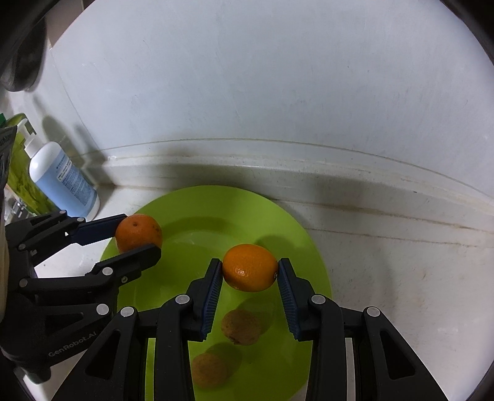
A gripper closing on the orange at [249, 266] needs an opening of about 3.4 centimeters.
Measured from the camera, the orange at [249, 266] is 10.7 centimeters away.
